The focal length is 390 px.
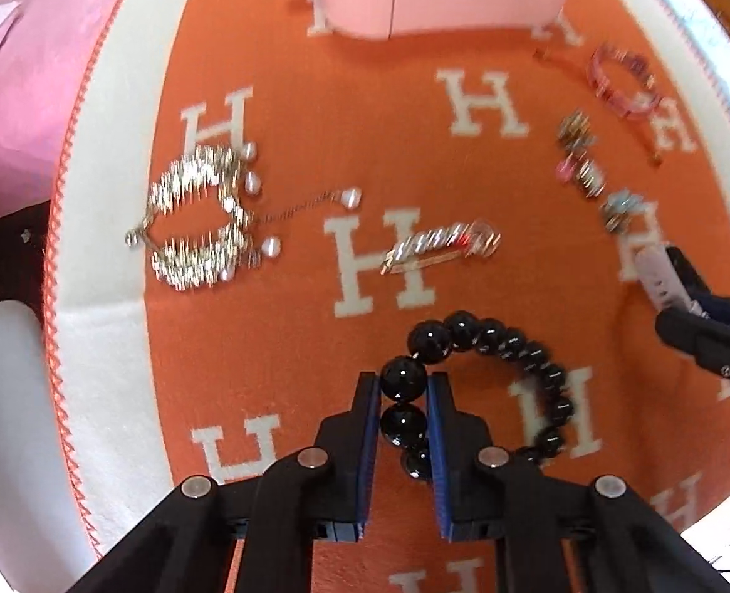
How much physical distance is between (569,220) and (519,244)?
35 mm

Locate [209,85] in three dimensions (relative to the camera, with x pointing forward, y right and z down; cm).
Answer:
(19.6, -9.8, -12.5)

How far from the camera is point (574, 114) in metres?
0.19

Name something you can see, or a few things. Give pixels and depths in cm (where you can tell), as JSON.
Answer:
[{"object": "black bead bracelet", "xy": [490, 336]}, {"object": "orange H-patterned blanket", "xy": [314, 71], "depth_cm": 19.6}, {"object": "sparkly bracelet", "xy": [447, 247]}, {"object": "pink box", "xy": [440, 3], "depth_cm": 17.5}]

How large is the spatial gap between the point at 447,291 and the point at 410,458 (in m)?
0.08

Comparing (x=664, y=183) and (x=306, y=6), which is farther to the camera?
(x=306, y=6)

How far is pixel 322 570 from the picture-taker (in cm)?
15.4

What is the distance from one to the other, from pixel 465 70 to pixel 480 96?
2.1cm

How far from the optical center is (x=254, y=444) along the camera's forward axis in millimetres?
165

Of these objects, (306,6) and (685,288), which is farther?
(306,6)

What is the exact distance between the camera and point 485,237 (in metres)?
0.18

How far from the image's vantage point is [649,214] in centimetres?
18.2

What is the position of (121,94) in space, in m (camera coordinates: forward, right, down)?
(0.198, -0.171, -0.132)

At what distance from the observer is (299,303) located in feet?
0.57

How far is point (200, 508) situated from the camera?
0.200 feet

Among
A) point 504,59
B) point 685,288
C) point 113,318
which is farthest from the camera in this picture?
point 504,59

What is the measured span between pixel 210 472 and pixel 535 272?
0.614 ft

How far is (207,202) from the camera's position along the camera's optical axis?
184 millimetres
